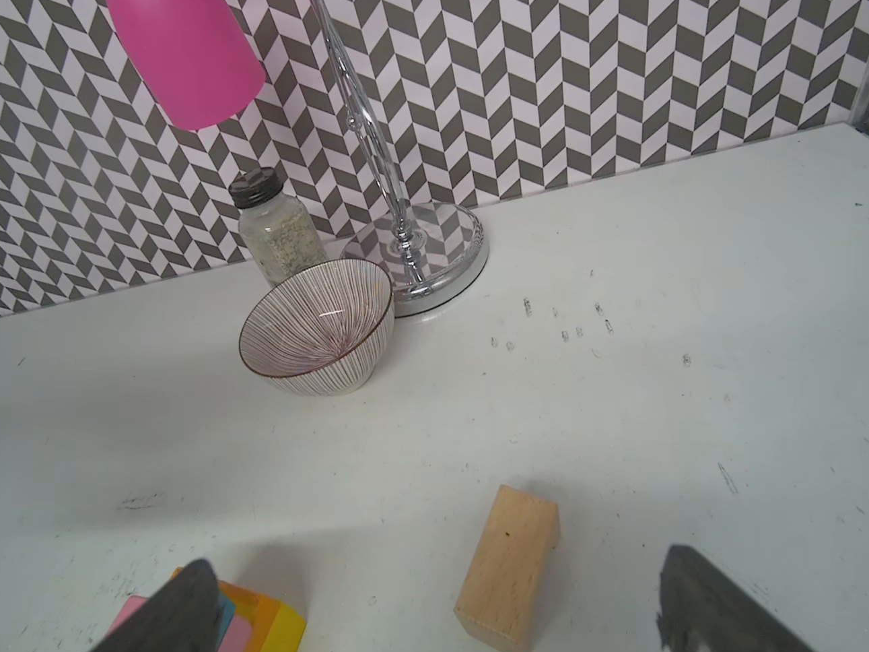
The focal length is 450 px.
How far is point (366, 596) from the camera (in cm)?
23.3
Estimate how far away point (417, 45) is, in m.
0.42
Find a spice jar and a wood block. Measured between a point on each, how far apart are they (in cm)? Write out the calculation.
Spice jar: pixel (281, 239), depth: about 37.8 cm
Wood block: pixel (501, 587), depth: about 19.3 cm
Gap across the image: about 23.1 cm
Depth gap = 37.8 - 19.3 = 18.5 cm
Distance = sqrt(gap across the image^2 + depth gap^2) = sqrt(23.1^2 + 18.5^2) = 29.6 cm
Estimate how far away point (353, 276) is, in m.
0.34
